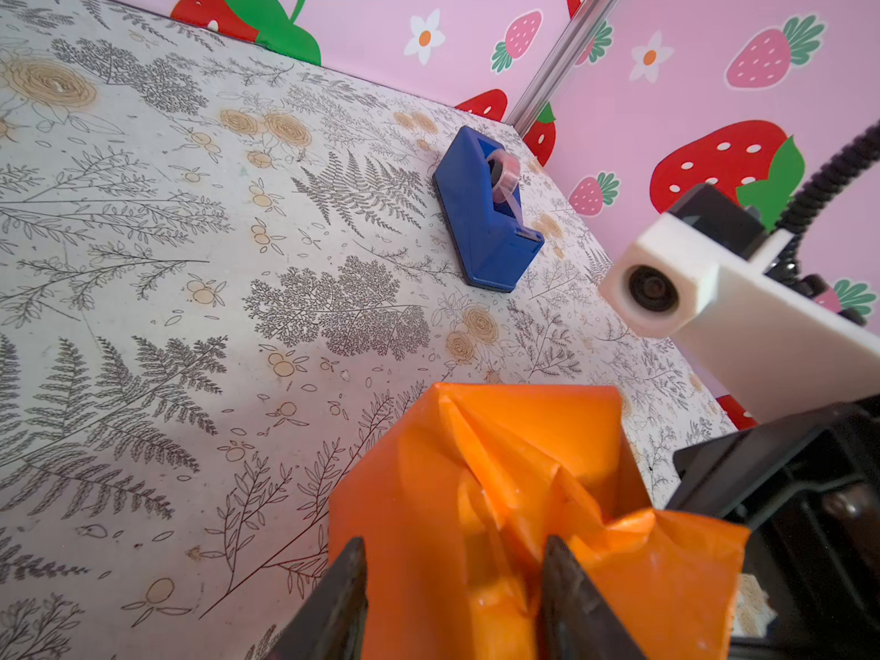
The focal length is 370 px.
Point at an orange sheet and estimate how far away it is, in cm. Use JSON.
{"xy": [499, 468], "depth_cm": 10.4}
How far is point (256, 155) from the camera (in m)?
0.301
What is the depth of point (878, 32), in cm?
43.5
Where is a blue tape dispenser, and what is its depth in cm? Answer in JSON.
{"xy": [477, 176], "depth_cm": 36.5}
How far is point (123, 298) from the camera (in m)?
0.196
